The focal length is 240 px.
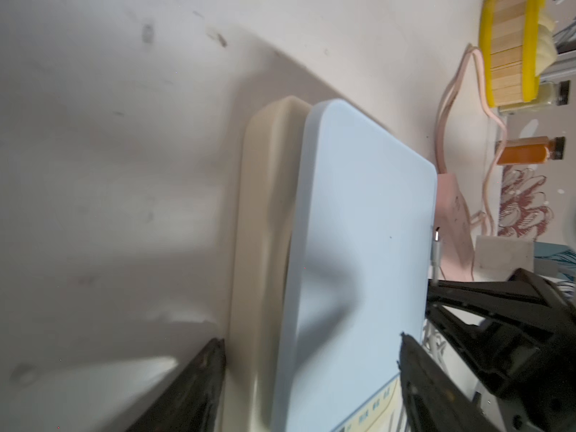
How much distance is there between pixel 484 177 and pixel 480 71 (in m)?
0.191

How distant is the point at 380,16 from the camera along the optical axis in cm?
14.8

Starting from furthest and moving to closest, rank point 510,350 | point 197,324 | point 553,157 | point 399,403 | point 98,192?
point 553,157, point 399,403, point 510,350, point 197,324, point 98,192

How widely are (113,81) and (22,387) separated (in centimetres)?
7.7

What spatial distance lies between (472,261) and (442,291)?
0.163 m

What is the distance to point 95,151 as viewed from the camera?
0.230 feet

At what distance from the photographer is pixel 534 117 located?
60.2cm

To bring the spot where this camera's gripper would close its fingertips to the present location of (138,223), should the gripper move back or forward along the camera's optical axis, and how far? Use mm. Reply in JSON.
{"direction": "back", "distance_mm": 17}

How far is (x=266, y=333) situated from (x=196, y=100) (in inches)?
3.09

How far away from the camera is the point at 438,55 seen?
0.234 meters

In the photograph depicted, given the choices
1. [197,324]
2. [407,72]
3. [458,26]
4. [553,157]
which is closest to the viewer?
[197,324]

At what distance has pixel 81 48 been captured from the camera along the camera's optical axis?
66mm

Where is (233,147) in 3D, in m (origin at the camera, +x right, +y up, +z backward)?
(-0.020, 0.025, -0.094)

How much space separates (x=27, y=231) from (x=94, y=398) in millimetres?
48

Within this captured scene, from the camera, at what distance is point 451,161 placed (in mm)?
293

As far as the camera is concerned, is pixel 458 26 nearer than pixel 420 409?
No

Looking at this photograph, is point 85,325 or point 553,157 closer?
point 85,325

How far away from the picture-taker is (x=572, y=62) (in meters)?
0.533

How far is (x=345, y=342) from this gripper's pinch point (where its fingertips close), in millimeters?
19

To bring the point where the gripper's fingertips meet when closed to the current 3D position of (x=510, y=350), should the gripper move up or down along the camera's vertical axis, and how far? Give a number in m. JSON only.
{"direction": "down", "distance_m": 0.036}

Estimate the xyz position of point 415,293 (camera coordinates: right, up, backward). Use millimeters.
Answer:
(84, -48, -153)

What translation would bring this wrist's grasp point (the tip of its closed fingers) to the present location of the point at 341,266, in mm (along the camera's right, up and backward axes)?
(14, 29, -1)

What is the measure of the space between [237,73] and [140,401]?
0.110 m

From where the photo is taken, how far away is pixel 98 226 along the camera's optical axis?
0.073 metres

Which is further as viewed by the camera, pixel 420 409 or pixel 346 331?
pixel 346 331

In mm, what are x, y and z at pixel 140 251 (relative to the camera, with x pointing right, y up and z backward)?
(-46, -10, -80)

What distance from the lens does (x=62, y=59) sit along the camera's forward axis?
0.210 ft
